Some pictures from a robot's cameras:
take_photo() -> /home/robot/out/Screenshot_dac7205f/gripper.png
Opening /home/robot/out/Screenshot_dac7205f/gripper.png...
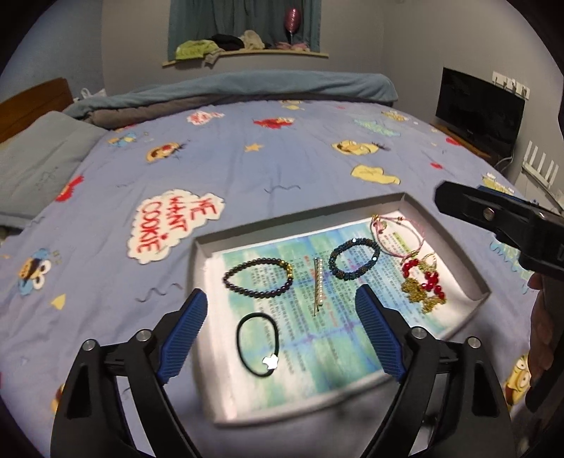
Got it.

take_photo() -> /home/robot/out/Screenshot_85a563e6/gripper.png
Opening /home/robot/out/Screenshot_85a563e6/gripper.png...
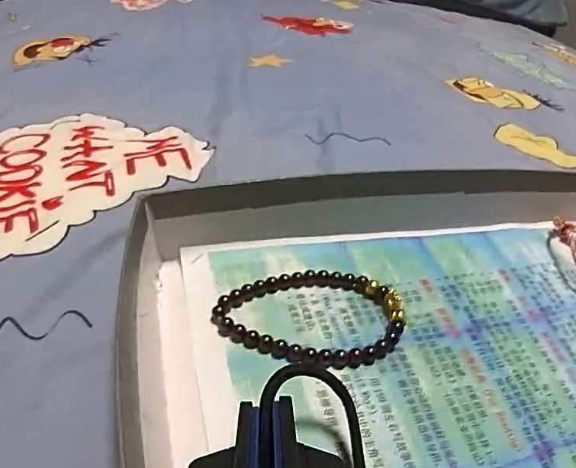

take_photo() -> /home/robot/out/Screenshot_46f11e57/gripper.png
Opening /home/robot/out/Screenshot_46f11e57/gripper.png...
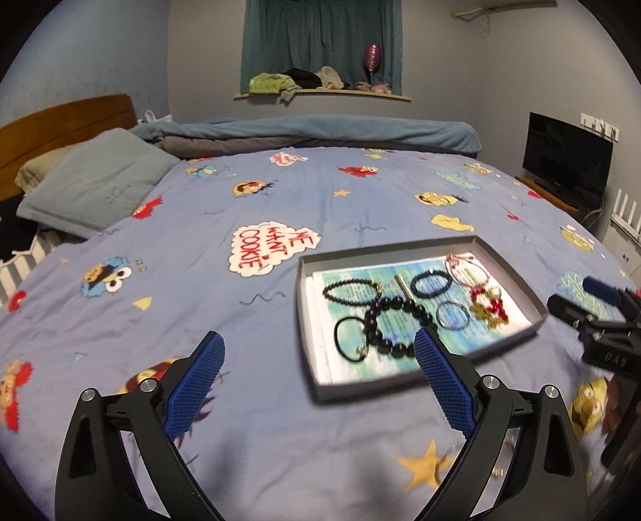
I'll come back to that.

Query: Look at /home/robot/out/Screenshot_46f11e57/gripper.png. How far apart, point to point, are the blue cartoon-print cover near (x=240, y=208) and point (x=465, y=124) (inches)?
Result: roughly 49.6 inches
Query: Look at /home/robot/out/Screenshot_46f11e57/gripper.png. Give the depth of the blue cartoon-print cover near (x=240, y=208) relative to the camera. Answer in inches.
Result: roughly 20.9 inches
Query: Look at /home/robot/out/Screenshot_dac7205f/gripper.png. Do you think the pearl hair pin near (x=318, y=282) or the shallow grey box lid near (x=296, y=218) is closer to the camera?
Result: the pearl hair pin
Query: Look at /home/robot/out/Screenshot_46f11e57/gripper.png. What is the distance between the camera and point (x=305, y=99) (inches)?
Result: roughly 73.5 inches
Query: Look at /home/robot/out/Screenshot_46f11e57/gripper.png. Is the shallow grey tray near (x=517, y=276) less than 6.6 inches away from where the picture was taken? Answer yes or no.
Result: no
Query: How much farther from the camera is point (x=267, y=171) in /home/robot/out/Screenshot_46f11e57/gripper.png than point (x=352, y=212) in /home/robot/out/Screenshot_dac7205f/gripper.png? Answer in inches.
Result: 18.6 inches
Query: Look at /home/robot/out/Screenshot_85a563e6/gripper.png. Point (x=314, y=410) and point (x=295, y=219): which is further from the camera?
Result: point (x=295, y=219)
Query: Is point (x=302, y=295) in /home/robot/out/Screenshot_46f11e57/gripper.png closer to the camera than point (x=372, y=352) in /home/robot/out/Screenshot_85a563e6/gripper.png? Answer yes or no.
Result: no
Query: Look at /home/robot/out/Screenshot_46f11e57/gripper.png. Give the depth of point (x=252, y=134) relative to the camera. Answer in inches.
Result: roughly 39.0 inches
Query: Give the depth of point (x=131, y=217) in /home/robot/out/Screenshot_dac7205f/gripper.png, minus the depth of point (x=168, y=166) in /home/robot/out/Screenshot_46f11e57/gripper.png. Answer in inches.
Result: -21.7 inches
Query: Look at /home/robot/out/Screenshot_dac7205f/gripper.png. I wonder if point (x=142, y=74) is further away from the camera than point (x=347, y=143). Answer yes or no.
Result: yes
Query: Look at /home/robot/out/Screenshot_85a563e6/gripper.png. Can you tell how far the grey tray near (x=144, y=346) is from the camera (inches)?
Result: roughly 5.8 inches
